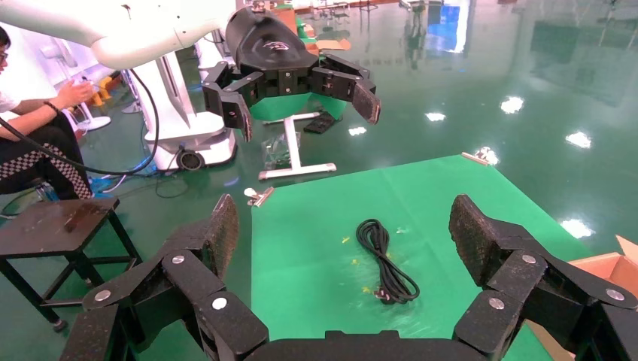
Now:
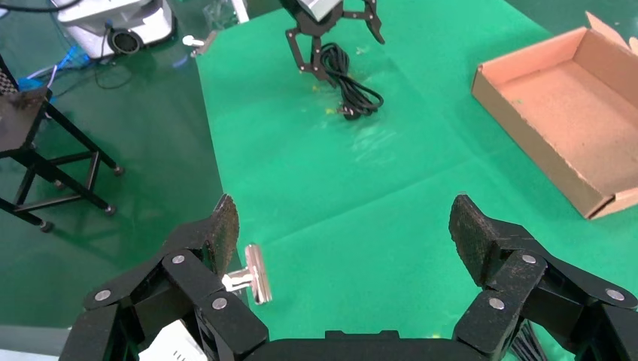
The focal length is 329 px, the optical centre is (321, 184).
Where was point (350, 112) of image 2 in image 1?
[386, 297]
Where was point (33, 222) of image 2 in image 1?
[51, 319]
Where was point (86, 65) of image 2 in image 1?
[152, 174]
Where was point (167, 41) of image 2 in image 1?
[225, 164]
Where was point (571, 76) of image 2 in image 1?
hidden
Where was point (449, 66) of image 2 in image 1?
hidden
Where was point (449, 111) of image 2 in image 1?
hidden
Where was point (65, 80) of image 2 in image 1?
[131, 184]
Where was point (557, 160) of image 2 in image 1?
out of view
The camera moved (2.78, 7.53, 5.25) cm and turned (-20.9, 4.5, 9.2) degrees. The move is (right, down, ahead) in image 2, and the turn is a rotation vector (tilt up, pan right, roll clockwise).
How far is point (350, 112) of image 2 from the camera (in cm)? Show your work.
Match in image 1: (386, 297)
Lens distortion: small
Corrected for the turn = (386, 297) rotated by (20.9, -4.5, -9.2) degrees = (364, 164)
Shift in y = 164 − 112 = 52 px
Pixels from centre = 164 − 184 = -20 px
Depth = (focal length × move down − pixels from centre × move ahead) / shift = (329 × 7.53 − (-20) × 5.25) / 52 = (2477.37 − (-105)) / 52 = 2582.37 / 52 = 49.7 cm
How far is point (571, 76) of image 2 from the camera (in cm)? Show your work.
Match in image 1: hidden, so can't triangulate
Depth by eye ≈ 49.9 cm
